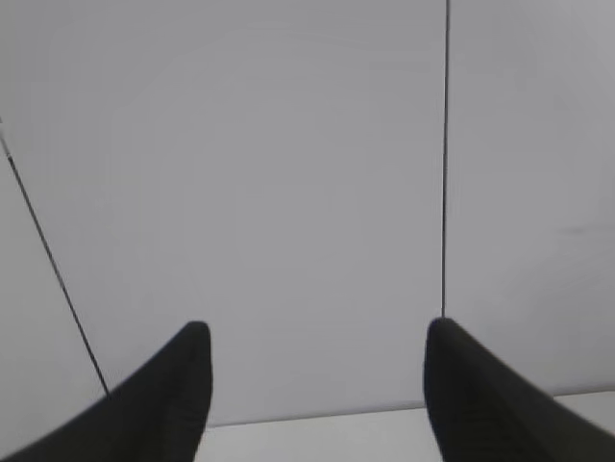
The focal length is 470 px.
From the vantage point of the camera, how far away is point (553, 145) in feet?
1.47

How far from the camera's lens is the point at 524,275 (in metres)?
0.52

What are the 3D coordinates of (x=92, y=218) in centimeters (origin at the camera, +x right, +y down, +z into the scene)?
(-21.3, 0.4, 47.2)

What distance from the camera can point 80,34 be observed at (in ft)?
1.28

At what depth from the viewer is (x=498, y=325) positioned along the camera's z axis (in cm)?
54.7

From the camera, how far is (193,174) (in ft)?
1.48

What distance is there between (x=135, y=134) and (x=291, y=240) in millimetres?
180

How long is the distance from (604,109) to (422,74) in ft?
0.57

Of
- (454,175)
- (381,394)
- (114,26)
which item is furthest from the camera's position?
(381,394)

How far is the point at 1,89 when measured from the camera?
16.22 inches

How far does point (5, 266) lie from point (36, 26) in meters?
0.22

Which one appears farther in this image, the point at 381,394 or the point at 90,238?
the point at 381,394

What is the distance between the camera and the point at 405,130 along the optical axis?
43.5cm

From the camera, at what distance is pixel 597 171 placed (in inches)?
18.19

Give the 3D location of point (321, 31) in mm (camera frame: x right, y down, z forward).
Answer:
(11, -152, 393)

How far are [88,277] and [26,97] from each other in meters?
0.19

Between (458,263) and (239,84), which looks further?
(458,263)

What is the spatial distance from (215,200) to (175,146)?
6.4 cm

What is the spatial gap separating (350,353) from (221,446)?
19.3cm

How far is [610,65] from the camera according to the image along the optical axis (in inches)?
16.25

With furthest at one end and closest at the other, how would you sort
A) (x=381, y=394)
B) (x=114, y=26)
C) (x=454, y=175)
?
1. (x=381, y=394)
2. (x=454, y=175)
3. (x=114, y=26)

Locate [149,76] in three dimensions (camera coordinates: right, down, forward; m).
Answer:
(-0.136, -0.119, 0.408)
